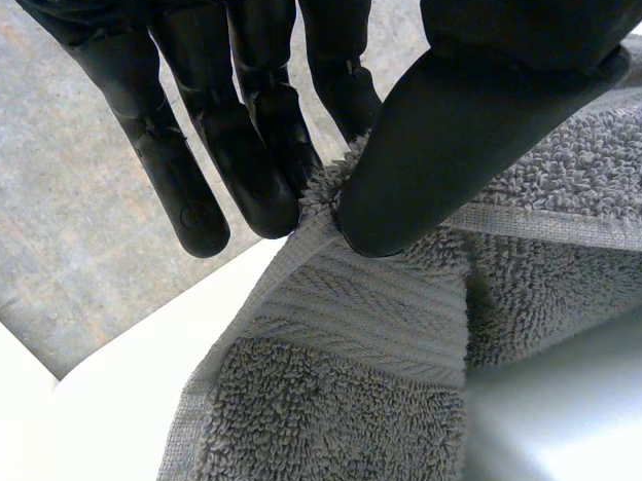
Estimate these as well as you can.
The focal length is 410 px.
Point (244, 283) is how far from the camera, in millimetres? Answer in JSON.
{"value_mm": 548}
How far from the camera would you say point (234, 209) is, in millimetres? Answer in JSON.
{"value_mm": 678}
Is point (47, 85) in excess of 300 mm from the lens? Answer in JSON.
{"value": true}
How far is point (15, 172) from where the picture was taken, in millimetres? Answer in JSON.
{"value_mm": 577}
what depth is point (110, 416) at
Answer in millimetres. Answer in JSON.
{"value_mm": 401}
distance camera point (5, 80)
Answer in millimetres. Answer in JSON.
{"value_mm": 556}
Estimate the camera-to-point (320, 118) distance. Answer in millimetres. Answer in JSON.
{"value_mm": 699}
